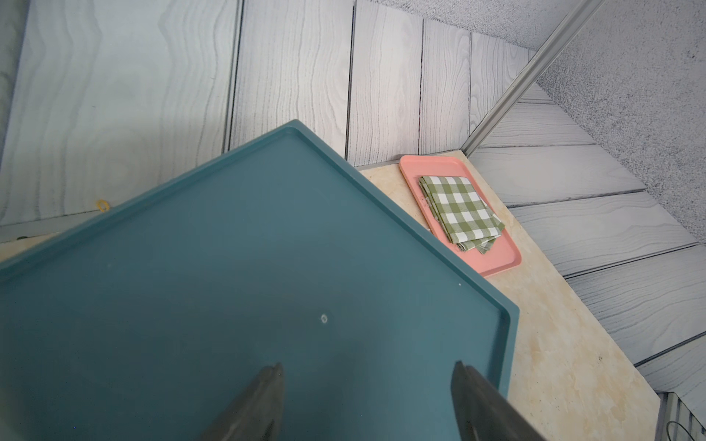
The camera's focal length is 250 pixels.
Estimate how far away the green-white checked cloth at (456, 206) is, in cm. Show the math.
Physical size ~ 19.1 cm
Endpoints: (432, 176), (489, 248)
Size in the image = sqrt((489 - 432)**2 + (248 - 176)**2) = 92 px
Distance = focal length * physical size / size in the image = 250 * 19.1 / 92 = 51.9 cm
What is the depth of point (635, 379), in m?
0.52
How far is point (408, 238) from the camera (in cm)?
17.1
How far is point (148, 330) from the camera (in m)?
0.10
